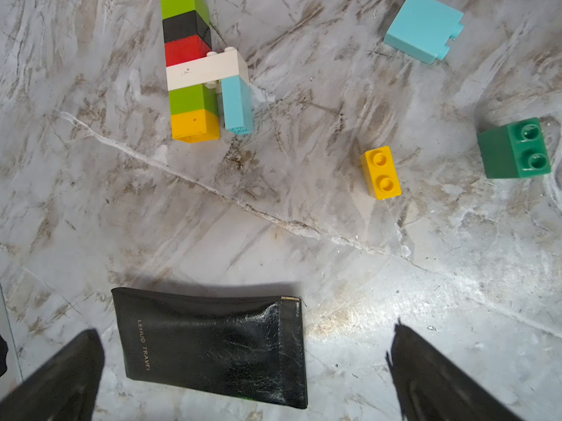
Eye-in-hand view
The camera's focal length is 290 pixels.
Prompt: Compute the distance along the gripper's forward axis from the finger tips to the brick column at pixel (192, 64). Give it in inches. Use a full sentence.
Response: Moving straight along its axis, the tool tip reaches the level of the brick column at pixel (192, 64) after 7.7 inches.

Prompt: How far should the hand move laterally to line up with the brick column at pixel (192, 64)? Give it in inches. Use a full sentence.
Response: Measured left/right from the fingertips, the brick column at pixel (192, 64) sits 1.8 inches left.

